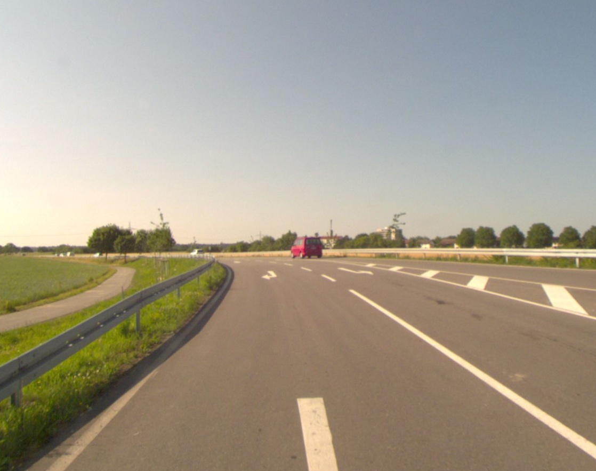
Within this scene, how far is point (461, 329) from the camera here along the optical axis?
28.1ft

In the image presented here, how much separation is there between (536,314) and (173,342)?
23.2 feet

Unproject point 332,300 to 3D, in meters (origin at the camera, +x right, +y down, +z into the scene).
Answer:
(0.96, 1.74, 13.11)

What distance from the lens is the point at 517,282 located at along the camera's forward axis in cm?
1563

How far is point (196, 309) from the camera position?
37.6ft

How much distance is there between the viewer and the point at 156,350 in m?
7.65

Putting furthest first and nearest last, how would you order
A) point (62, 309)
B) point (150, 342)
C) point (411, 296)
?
point (62, 309) → point (411, 296) → point (150, 342)

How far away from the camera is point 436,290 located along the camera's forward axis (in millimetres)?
14138

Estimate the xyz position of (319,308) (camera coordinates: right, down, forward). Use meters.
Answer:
(0.52, 1.76, 11.70)

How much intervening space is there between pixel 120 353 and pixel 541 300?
9529mm

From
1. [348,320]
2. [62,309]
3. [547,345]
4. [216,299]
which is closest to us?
[547,345]

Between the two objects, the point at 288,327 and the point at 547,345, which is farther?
the point at 288,327

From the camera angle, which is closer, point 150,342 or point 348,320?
point 150,342

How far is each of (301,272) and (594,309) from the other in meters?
14.4

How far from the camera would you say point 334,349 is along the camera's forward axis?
24.2 ft

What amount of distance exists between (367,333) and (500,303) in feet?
14.8

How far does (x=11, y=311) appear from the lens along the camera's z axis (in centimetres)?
2306

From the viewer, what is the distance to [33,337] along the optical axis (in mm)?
14798

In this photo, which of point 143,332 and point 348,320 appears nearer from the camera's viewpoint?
point 143,332

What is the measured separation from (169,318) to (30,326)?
1042 cm

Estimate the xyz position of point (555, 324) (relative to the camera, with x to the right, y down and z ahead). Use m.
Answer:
(4.65, 1.60, 8.71)

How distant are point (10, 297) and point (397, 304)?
77.3 feet

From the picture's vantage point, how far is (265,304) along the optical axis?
41.9ft
